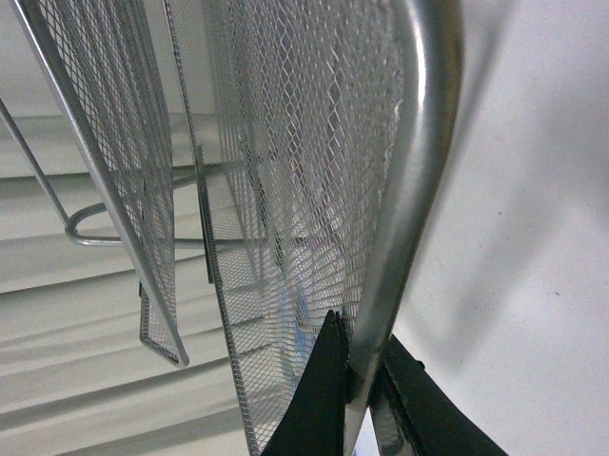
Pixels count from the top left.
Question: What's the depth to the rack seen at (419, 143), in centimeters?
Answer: That's 6 centimeters.

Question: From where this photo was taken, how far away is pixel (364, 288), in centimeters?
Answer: That's 7 centimeters.

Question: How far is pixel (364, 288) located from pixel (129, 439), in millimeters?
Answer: About 998 millimeters, straight-line.

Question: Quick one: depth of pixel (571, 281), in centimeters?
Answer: About 13 centimeters.

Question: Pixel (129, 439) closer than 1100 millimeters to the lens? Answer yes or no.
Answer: yes

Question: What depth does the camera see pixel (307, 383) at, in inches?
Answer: About 3 inches from the camera.

